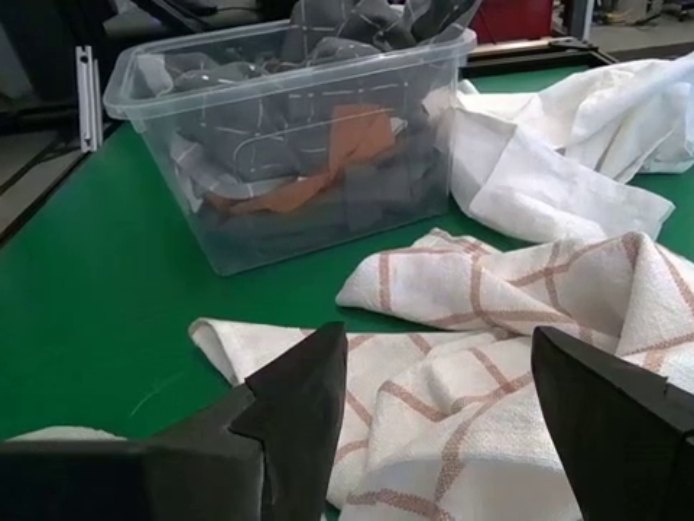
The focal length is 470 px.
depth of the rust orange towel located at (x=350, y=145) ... 0.349 m
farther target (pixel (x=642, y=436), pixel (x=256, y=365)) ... pixel (x=256, y=365)
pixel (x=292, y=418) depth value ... 0.068 m
